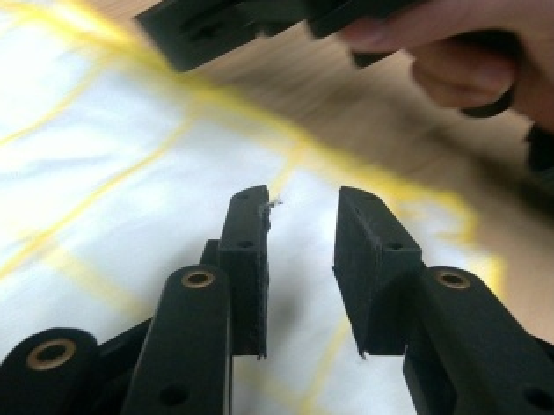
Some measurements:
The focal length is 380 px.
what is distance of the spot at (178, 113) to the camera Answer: 17.5 centimeters from the camera.
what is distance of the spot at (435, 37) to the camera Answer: 12.0 centimeters from the camera.
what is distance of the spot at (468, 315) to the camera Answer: 6.1 centimeters from the camera.
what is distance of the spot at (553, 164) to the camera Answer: 16.0 centimeters from the camera.
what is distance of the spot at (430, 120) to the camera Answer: 21.2 centimeters from the camera.
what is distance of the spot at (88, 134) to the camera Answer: 15.7 centimeters from the camera.
